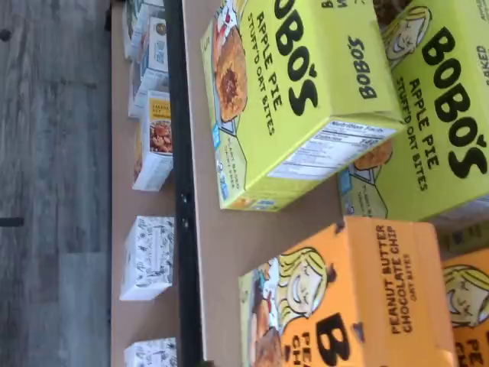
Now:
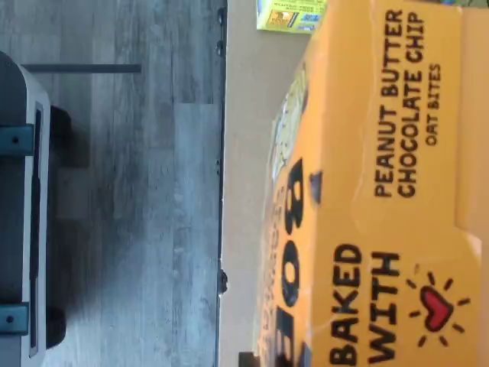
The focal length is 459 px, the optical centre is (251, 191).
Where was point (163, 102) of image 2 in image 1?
[47, 254]
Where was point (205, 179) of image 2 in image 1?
[93, 330]
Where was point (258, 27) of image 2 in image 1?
[222, 207]
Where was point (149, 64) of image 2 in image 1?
[32, 217]
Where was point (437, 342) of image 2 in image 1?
out of view
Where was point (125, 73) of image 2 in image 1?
[6, 227]
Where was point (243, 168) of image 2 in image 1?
[219, 318]
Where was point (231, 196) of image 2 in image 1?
[212, 343]
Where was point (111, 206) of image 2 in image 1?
out of view
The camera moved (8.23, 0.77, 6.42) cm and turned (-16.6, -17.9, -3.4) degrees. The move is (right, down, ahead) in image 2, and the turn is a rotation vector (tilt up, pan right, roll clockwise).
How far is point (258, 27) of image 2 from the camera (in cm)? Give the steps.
In image 1: (222, 207)
Lens distortion: small
Without the rotation = (222, 207) rotated by (16.6, 17.9, 3.4) degrees = (374, 71)
Disparity in x = 374 - 258 = 116 px
Pixels from centre = 374 - 251 = 123 px
Depth = (focal length * move right - pixels from centre * move ahead) / disparity = (459 * 8.23 - 123 * 6.42) / 116 = (3777.57 - 789.66) / 116 = 2987.91 / 116 = 25.8 cm
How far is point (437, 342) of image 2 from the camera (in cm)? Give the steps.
In image 1: out of view, so can't triangulate
Estimated depth ~ 10.9 cm
